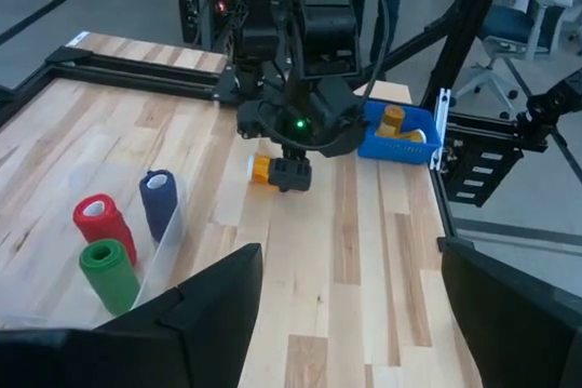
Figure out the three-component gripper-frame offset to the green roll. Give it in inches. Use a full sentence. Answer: Your fingertips get to the green roll if you move the hand 8.6 in left, 4.4 in down and 7.4 in forward.
